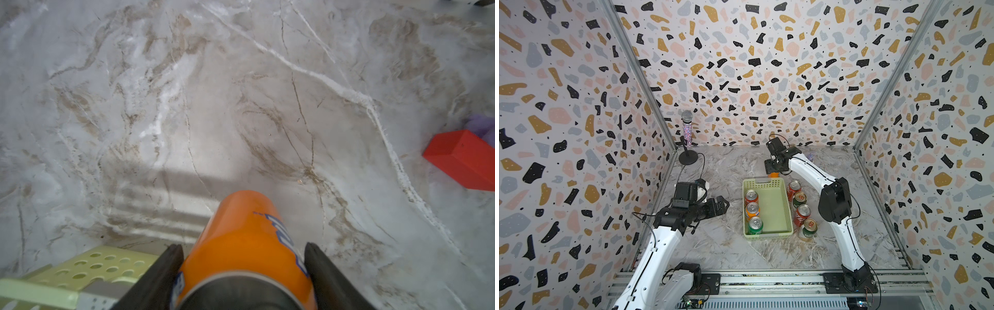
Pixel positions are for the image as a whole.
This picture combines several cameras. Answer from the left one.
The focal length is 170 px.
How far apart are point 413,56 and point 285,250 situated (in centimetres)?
25.8

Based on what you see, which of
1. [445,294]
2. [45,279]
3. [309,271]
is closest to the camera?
[309,271]

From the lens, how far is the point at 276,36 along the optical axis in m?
0.202

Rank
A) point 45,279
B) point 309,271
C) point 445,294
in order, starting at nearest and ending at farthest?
point 309,271 < point 45,279 < point 445,294

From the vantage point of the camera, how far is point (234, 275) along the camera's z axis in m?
0.063

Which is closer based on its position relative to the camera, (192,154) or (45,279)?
(45,279)

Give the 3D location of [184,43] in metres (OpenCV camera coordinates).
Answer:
(-0.070, -0.120, 0.203)

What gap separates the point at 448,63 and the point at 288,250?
0.280m

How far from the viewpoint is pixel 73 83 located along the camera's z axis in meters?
0.203

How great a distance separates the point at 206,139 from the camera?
0.646ft

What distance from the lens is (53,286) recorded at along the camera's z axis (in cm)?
11.1

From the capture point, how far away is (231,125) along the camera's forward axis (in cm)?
19.7

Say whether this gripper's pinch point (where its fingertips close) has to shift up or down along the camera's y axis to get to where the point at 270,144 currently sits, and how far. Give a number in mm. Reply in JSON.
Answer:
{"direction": "up", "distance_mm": 60}

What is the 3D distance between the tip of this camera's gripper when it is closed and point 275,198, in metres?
0.103

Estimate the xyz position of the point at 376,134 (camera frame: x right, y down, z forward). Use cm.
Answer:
(14.8, -2.1, 19.4)

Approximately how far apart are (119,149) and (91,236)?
0.095 m

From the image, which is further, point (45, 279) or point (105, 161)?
point (105, 161)

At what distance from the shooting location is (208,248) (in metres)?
0.072

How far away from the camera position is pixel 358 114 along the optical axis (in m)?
0.196

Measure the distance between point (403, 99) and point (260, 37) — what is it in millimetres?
174

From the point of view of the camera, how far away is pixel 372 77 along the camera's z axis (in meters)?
0.197

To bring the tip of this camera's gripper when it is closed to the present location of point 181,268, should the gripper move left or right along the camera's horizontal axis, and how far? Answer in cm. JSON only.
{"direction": "left", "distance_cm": 2.7}

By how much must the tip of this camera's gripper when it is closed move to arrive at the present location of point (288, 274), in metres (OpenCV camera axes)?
(0.017, -0.007, -0.028)

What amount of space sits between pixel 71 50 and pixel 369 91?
350 millimetres

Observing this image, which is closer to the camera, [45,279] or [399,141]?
[45,279]

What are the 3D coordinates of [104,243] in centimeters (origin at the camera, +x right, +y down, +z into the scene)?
(-15.6, 9.2, 19.3)
